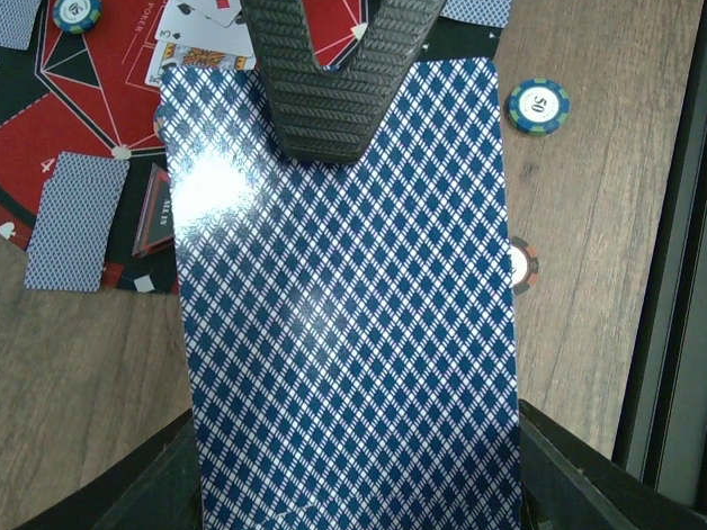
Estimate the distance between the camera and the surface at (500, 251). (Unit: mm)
81 mm
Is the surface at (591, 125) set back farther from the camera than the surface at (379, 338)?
Yes
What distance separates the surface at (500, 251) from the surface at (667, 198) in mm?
277 mm
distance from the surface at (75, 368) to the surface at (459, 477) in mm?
323 mm
